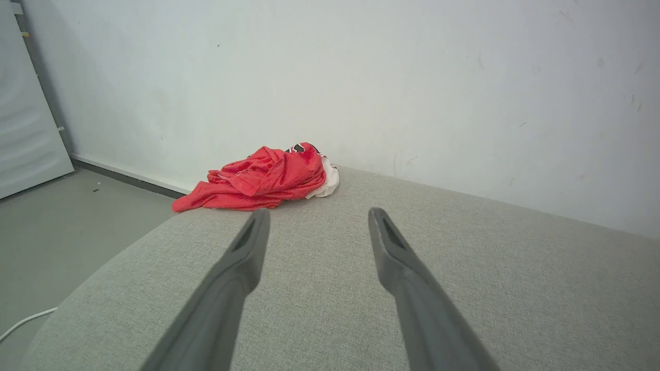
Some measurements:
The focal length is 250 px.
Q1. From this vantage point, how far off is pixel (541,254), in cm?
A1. approximately 31.3 cm

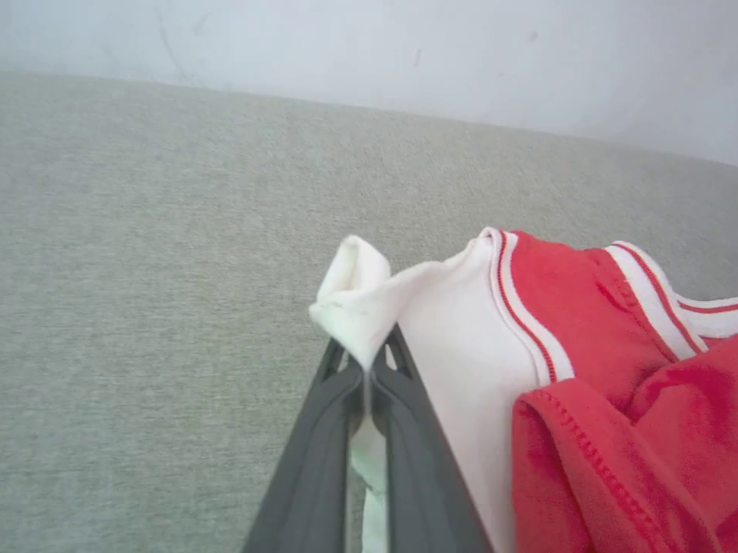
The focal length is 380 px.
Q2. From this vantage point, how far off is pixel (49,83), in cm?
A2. approximately 26.4 cm

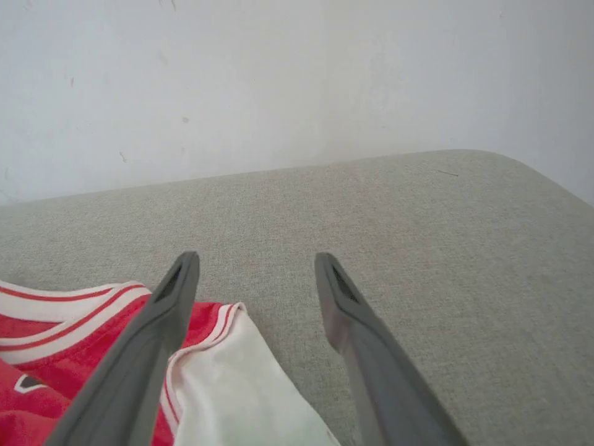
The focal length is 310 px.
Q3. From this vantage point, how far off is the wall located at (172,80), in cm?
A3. approximately 43.2 cm

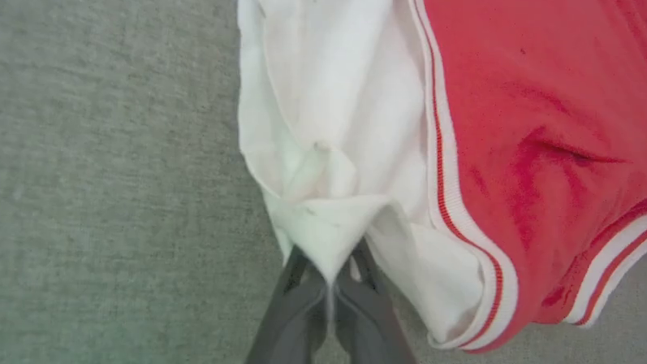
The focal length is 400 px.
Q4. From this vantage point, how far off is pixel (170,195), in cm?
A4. approximately 10.8 cm

